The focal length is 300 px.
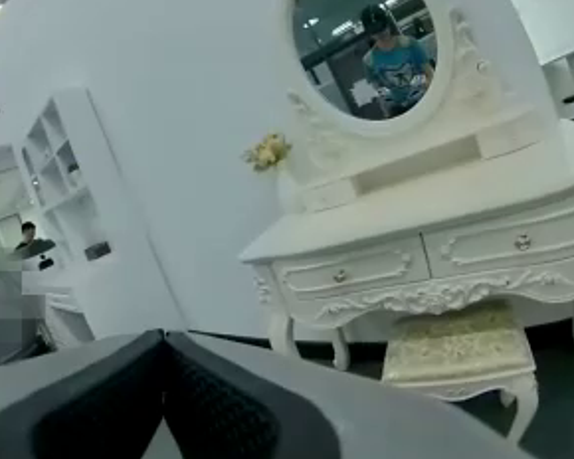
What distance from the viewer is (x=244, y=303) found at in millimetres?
1568

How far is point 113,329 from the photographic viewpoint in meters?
1.48

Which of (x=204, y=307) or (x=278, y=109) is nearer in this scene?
(x=278, y=109)

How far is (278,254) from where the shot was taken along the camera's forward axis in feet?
2.69

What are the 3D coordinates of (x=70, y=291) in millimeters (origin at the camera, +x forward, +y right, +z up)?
(1303, -1105, -374)

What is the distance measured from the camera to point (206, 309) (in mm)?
1718

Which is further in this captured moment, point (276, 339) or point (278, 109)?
point (278, 109)

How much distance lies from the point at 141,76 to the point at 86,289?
1.20 m

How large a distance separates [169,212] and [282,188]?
29.31 inches

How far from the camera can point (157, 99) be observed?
4.235 ft

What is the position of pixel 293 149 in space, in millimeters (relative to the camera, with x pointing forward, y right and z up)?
(1143, 34, 298)

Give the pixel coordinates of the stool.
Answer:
(462, 347)

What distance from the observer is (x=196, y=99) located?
3.985 ft

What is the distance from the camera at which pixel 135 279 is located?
5.337 feet

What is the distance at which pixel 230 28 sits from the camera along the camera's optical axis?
1027 mm

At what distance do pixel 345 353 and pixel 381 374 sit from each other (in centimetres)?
17.9

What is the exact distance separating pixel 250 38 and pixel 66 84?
56.72 inches

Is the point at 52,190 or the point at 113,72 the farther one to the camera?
the point at 52,190
